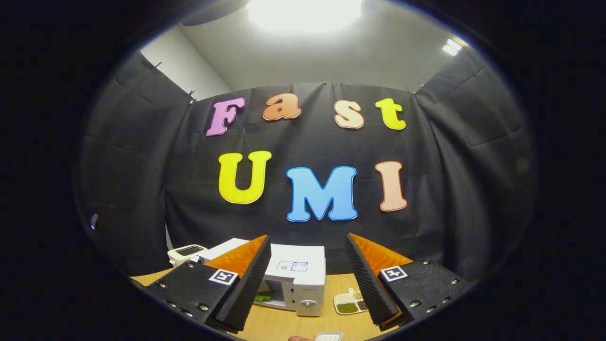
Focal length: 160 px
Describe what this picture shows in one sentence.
A wide fisheye view shows two gripper fingers with orange parts over a wooden-coloured table holding a white boxy appliance, in front of a black curtain with colourful letters spelling "Fast UMI".

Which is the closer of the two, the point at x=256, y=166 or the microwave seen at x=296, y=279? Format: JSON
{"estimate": "microwave seen at x=296, y=279"}

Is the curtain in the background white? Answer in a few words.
No, it's black.

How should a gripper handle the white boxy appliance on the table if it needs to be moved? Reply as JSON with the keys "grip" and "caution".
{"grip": "hold it firmly by opposite sides of its body", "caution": "move it slowly and keep it upright, without pulling on its door"}

